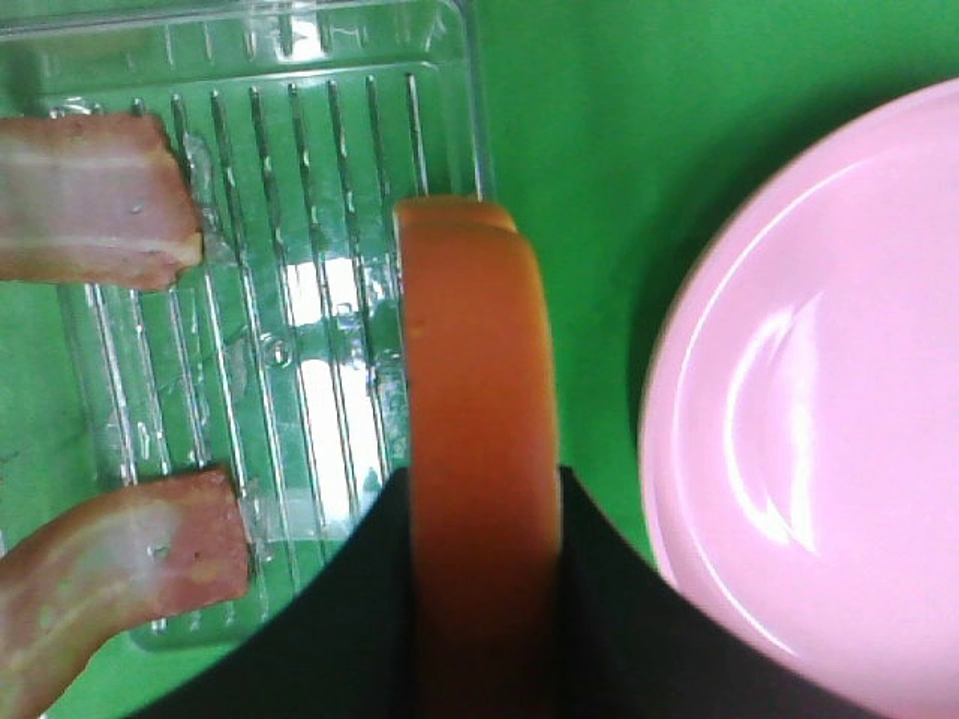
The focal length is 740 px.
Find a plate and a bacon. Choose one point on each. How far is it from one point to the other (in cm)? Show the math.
Plate: at (800, 433), depth ≈ 23.2 cm
Bacon: at (98, 208), depth ≈ 21.2 cm
Difference in the image plane ≈ 21.9 cm
Depth difference = 23.2 - 21.2 = 2.0 cm
Distance = √(difference in the image plane² + depth difference²) = √(21.9² + 2.0²) = 22.0 cm
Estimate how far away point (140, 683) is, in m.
0.240
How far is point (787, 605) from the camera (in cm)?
24.0
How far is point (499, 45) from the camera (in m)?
0.216
